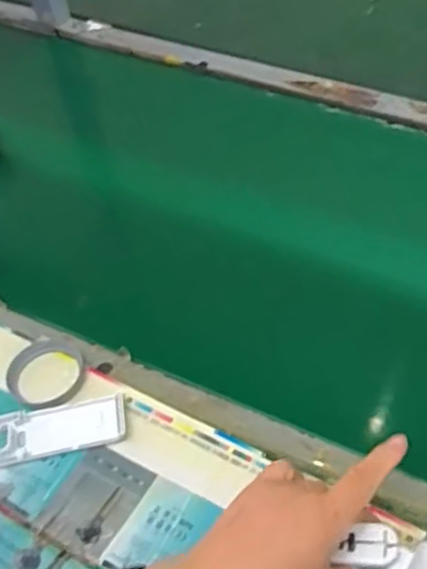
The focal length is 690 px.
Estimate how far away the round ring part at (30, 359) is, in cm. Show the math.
Edge pixels: (5, 375), (86, 375)
True span ~ 6.4 cm
Span in the image = 86 - 5 = 81 px
Depth = focal length * true span / span in the image = 690 * 6.4 / 81 = 54.5 cm
